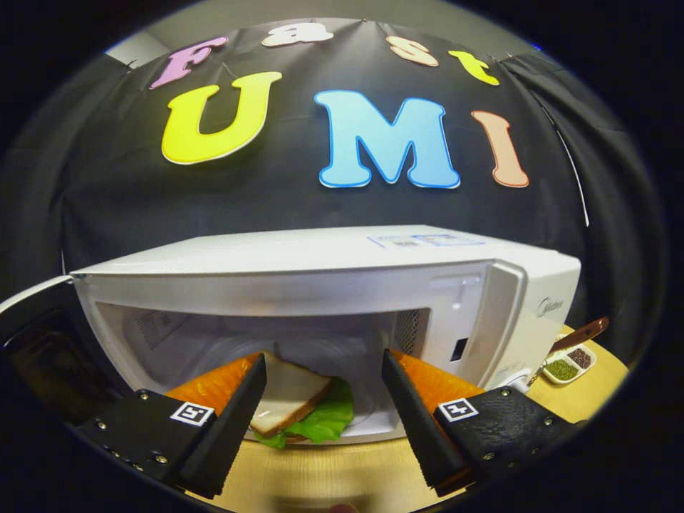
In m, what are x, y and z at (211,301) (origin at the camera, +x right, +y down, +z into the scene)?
(-0.074, 0.030, 0.113)

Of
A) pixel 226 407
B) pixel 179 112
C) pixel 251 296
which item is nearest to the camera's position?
pixel 226 407

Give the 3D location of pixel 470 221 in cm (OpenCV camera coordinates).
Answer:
(33.2, -10.3, 51.5)

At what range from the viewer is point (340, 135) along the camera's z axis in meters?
0.46

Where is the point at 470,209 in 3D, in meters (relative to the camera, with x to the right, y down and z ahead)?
(0.334, -0.137, 0.512)

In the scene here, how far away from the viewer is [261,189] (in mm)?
455

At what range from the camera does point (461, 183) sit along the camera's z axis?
0.50 metres

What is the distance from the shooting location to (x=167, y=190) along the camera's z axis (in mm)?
421

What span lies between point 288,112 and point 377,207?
34.1 cm

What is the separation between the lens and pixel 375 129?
0.47 metres

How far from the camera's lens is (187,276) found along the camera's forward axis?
0.11 m

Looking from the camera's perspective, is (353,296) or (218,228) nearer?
(353,296)

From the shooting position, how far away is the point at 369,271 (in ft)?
0.38

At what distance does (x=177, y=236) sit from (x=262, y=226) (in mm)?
223

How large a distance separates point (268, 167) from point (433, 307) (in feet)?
1.53

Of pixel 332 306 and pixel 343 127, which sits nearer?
pixel 332 306

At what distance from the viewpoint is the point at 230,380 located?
99mm

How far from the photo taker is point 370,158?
0.47 meters

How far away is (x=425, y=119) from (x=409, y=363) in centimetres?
62.9

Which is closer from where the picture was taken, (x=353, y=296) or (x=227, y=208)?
(x=353, y=296)

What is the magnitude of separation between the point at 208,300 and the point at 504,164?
775 millimetres

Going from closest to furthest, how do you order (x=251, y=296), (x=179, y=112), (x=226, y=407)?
(x=226, y=407) → (x=251, y=296) → (x=179, y=112)

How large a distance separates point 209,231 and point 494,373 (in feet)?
1.82
